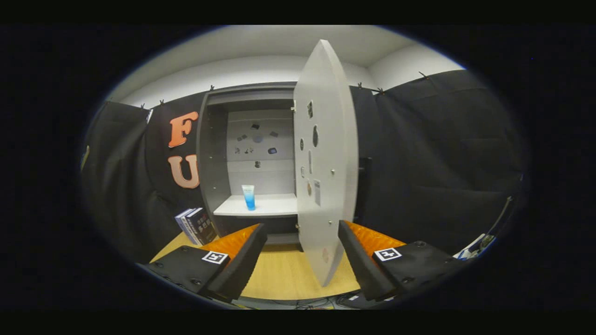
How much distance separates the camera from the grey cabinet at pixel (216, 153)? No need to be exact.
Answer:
That's 66 centimeters.
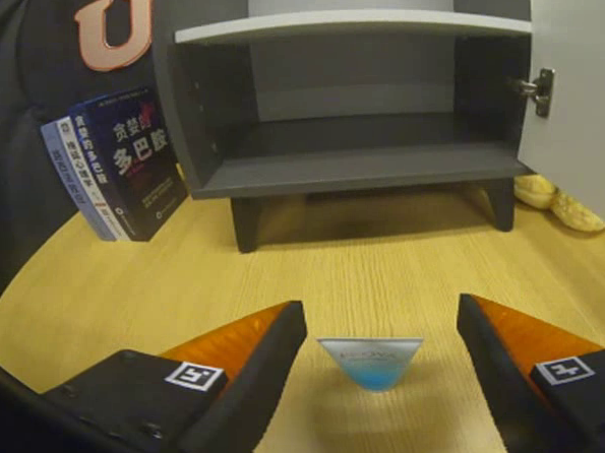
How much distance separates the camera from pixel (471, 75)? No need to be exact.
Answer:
That's 42 centimeters.
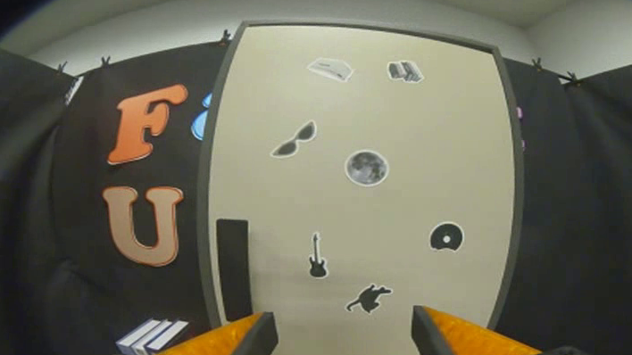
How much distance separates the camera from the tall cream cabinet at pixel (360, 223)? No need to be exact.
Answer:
That's 36 centimeters.
